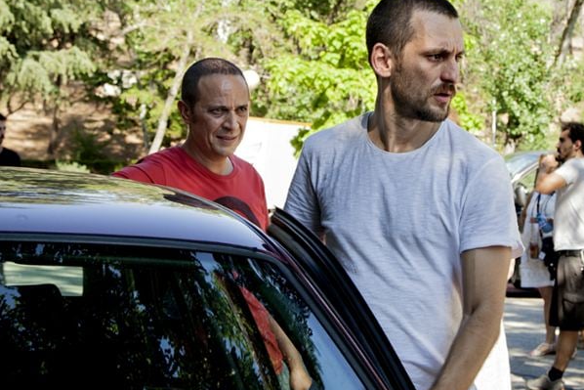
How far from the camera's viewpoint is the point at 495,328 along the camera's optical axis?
276cm

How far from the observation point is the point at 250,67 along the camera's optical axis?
1333 inches

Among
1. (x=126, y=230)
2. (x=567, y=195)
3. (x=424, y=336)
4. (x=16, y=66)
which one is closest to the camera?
(x=126, y=230)

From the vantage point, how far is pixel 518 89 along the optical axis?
34.5m

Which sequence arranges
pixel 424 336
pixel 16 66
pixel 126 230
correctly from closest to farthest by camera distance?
pixel 126 230, pixel 424 336, pixel 16 66

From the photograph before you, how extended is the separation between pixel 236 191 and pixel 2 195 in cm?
233

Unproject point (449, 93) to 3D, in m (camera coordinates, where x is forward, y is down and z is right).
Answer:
(3.05, -0.30, 0.47)

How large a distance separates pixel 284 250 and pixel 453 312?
85cm

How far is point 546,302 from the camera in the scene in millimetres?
9301

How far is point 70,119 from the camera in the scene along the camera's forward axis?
5396 cm

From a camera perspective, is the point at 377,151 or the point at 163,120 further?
the point at 163,120

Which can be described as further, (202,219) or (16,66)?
(16,66)

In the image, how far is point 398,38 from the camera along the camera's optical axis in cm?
310

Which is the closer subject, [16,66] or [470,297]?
[470,297]

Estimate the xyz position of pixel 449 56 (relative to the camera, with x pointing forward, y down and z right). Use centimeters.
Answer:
(309, -42, 48)

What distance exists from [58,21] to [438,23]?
28.2 metres

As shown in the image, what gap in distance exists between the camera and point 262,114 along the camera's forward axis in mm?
37753

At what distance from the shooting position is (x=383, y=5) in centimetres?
318

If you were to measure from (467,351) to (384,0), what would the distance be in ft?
3.72

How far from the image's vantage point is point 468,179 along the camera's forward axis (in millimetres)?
2912

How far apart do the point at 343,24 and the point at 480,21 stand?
2222 cm

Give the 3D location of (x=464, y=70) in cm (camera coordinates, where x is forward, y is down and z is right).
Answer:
(3748, -455, 632)

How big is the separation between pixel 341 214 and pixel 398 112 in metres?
0.35
